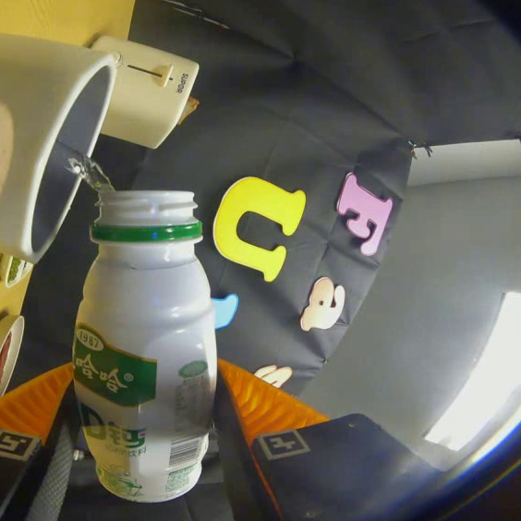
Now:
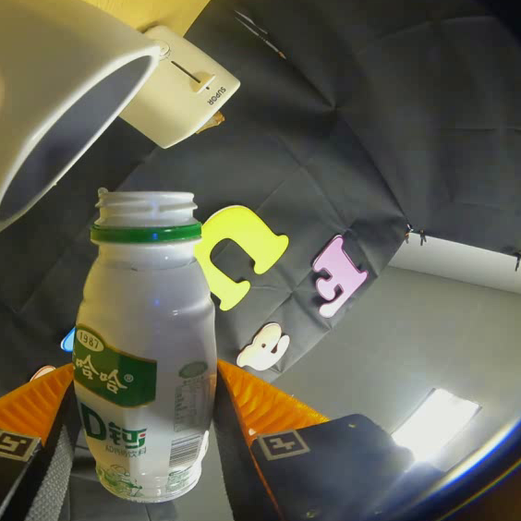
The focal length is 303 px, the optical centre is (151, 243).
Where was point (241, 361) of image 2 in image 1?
[304, 325]
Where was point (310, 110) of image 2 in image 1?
[272, 66]
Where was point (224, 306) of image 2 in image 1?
[268, 276]
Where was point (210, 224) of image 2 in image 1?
[226, 203]
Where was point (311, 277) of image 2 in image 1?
[341, 221]
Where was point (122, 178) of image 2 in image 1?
[128, 186]
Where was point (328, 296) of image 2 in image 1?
[364, 234]
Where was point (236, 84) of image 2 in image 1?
[195, 67]
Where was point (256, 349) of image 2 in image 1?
[315, 308]
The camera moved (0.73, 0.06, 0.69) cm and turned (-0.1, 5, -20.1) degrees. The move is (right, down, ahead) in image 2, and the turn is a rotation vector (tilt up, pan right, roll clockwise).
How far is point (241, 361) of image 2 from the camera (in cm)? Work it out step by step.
In image 1: (304, 325)
Lens distortion: too large to triangulate
Depth ≈ 101.4 cm
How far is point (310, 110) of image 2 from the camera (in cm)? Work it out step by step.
In image 1: (272, 66)
Lens distortion: too large to triangulate
Depth ≈ 79.9 cm
